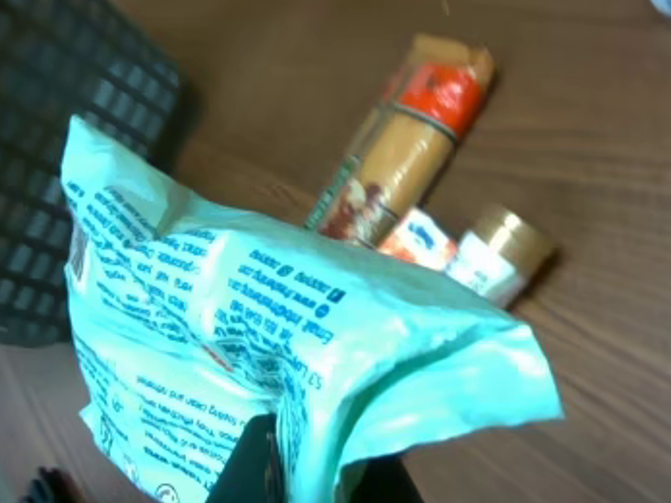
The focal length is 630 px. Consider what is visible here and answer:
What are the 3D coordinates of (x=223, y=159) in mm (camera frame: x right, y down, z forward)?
(-119, -98, 661)

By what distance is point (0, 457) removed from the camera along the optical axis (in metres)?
0.693

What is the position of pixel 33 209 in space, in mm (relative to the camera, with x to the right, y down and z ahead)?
(-289, -40, 595)

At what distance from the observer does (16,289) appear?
0.605 metres

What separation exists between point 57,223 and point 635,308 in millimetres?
520

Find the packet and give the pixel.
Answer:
(236, 322)

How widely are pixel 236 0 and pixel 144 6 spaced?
0.747 feet

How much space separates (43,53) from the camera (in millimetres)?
561

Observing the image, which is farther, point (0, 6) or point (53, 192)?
point (53, 192)

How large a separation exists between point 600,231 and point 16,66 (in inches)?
19.62

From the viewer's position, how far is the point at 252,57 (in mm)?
703

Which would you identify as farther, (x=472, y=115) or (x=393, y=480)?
(x=472, y=115)

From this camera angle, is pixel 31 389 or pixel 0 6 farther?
pixel 31 389

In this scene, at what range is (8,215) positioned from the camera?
0.578m

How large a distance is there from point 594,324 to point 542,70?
20.0 cm

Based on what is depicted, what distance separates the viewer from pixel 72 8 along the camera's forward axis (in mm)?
572

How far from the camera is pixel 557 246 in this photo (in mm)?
414

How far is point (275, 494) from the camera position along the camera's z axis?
0.239 feet
